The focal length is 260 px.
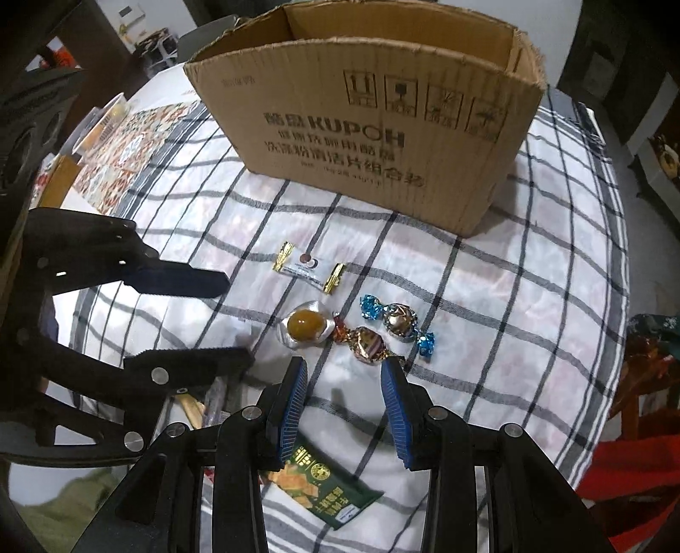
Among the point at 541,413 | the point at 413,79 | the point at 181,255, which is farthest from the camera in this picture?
the point at 181,255

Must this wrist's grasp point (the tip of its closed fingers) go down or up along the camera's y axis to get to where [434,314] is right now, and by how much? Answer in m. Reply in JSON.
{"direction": "up", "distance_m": 0.020}

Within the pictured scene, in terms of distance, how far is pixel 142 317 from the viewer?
0.230 meters

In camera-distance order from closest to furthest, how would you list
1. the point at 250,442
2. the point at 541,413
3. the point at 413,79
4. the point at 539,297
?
the point at 250,442
the point at 413,79
the point at 541,413
the point at 539,297

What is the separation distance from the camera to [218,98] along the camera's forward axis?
0.140m

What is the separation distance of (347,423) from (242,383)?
3.56 inches

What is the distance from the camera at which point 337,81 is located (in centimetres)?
10.4

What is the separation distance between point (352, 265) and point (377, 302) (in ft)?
0.133

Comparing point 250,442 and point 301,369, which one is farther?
point 301,369

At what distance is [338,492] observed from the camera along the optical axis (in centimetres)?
15.2

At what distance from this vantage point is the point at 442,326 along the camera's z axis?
0.186 meters

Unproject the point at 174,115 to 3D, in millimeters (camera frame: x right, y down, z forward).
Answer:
(-343, -360, 357)

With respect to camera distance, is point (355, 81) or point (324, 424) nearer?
point (355, 81)

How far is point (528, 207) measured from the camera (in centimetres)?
20.0

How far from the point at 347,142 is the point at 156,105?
2.243 ft

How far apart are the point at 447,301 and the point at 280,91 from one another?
189mm

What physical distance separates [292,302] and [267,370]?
5.8 cm

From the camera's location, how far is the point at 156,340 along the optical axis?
0.220 metres

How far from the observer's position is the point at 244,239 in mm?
232

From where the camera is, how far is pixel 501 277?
188mm

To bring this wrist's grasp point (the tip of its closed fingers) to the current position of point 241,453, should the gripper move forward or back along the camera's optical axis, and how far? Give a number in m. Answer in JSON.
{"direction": "back", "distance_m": 0.071}

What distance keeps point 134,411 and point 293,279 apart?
164 mm

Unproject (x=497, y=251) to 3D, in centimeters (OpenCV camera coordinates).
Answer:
(13.1, -3.6, 19.4)

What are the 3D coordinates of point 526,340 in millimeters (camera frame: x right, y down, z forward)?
(146, 38, 171)

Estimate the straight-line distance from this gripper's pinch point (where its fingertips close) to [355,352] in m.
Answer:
0.051

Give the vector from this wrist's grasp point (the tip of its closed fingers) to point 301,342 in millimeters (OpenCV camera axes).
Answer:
(-33, 1, 67)

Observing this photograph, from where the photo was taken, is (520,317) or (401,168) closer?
(401,168)
